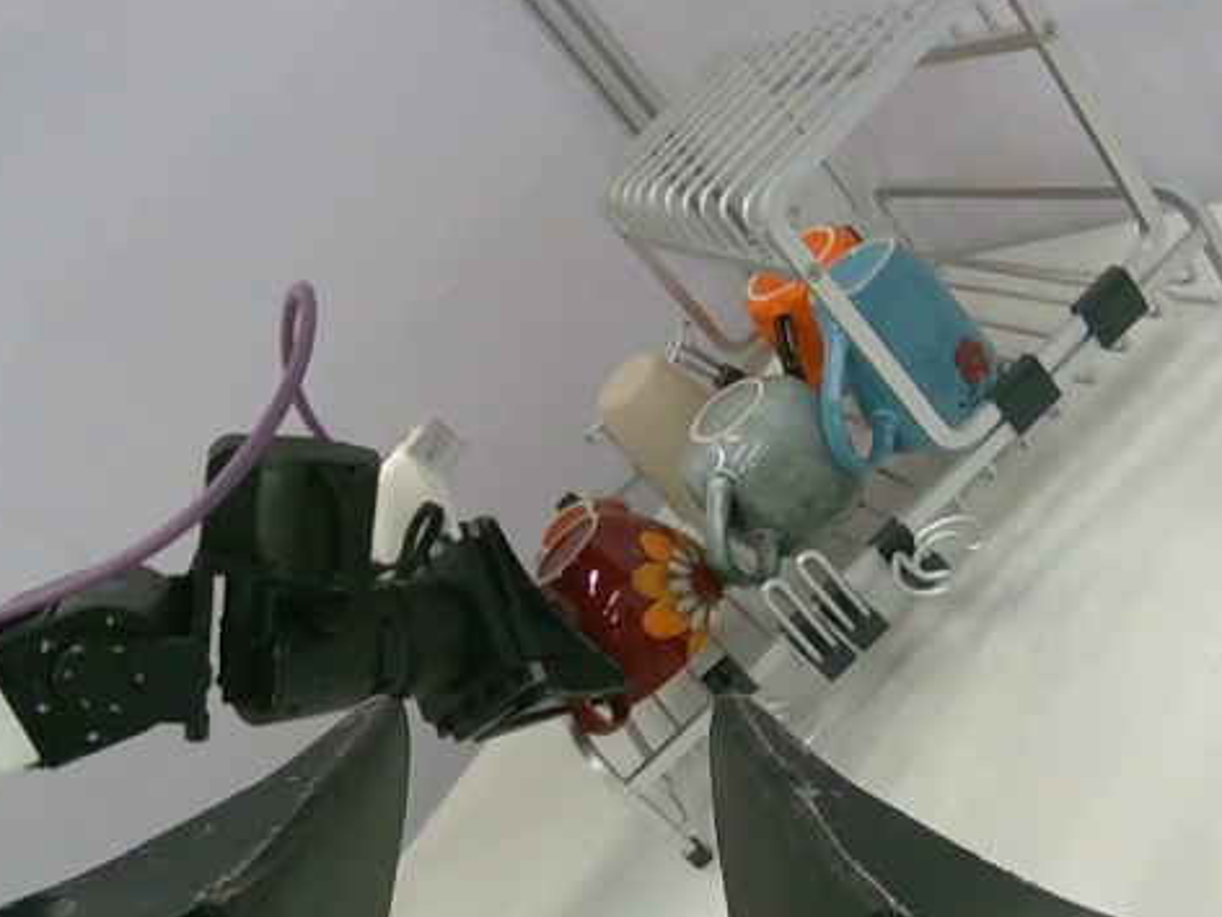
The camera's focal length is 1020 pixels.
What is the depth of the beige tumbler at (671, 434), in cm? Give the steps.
Physical span ≈ 7.1 cm
Endpoints: (636, 470), (711, 395)
Apparent span = sqrt((711 - 636)^2 + (470 - 395)^2) = 106 px
Distance = focal length * physical span / apparent span = 1020 * 7.1 / 106 = 68.3 cm
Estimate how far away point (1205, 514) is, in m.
0.47
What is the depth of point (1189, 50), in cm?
56.0
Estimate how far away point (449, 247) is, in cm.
82.1
